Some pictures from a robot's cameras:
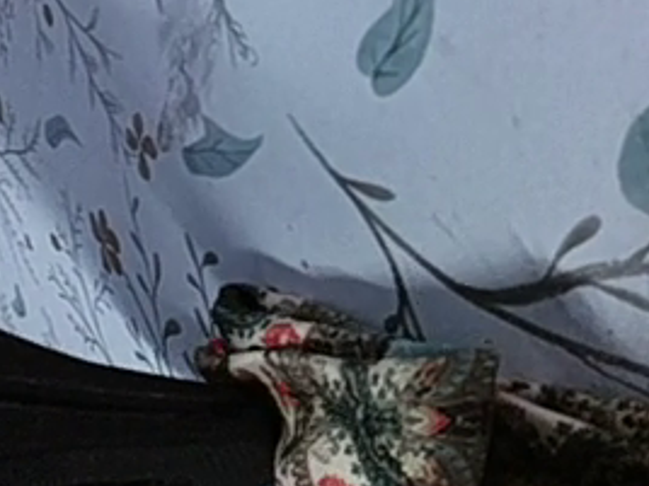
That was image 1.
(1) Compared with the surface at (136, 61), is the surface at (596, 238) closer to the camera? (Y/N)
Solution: Y
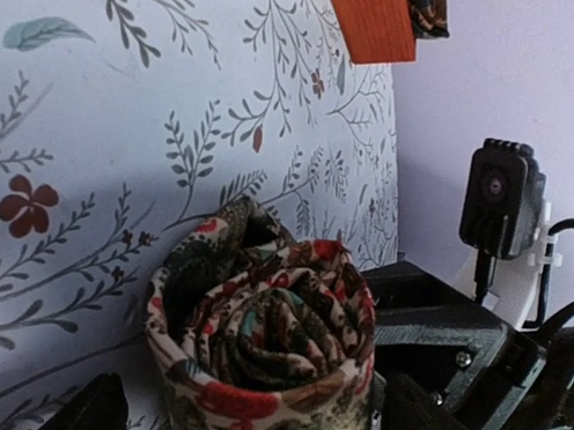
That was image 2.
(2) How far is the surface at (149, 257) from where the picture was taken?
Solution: 10.7 cm
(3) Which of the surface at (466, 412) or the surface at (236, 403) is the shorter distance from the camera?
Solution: The surface at (236, 403)
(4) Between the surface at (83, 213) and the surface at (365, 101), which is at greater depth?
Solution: The surface at (365, 101)
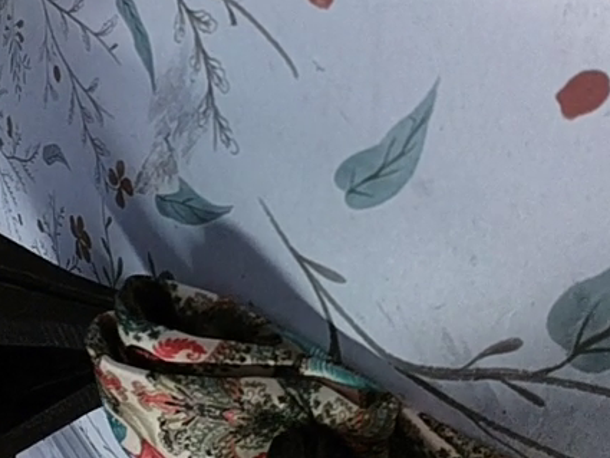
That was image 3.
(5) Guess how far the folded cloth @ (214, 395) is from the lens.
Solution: 9.1 cm
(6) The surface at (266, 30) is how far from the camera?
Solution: 9.1 cm
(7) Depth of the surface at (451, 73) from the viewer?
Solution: 6.9 cm
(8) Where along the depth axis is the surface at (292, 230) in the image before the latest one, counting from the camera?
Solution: 19.4 cm
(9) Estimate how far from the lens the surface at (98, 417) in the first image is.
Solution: 13.7 cm
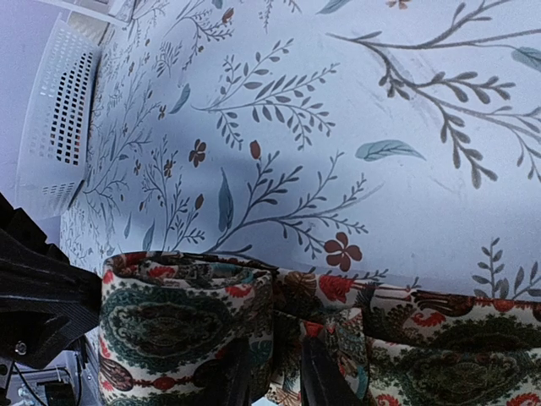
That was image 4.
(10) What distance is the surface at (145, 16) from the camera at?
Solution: 27.5 cm
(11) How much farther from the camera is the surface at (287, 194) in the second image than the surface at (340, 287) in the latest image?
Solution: 9.3 cm
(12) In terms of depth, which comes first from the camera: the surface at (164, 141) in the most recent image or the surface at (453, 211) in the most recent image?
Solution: The surface at (453, 211) in the most recent image
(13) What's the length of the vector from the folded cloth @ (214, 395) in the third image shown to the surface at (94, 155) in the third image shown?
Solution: 9.9 cm
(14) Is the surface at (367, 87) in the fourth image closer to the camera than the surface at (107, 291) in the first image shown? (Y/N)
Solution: Y
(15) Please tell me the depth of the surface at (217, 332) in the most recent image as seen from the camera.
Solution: 7.8 cm
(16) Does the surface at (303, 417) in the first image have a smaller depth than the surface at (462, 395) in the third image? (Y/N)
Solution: N
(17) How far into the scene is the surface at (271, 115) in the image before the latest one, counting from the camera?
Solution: 9.5 cm
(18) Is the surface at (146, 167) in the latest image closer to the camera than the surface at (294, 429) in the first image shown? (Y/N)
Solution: N
